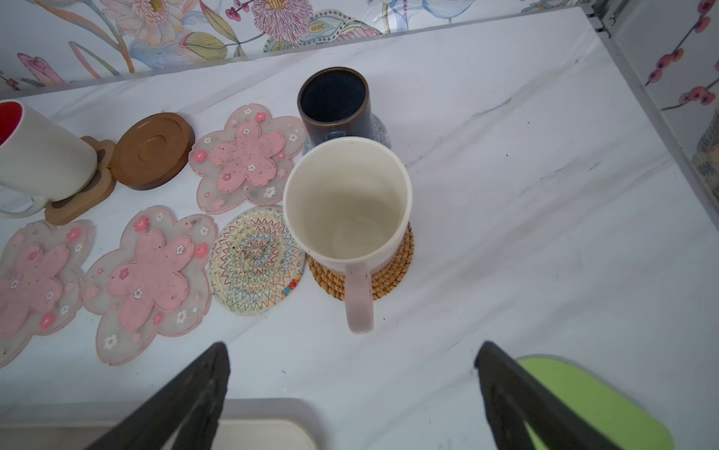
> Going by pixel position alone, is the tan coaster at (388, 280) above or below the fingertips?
above
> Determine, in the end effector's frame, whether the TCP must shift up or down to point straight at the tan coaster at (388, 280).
down
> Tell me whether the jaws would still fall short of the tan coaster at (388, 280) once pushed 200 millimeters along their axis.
no
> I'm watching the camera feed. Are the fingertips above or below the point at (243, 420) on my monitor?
above
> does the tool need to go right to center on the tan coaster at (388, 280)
yes
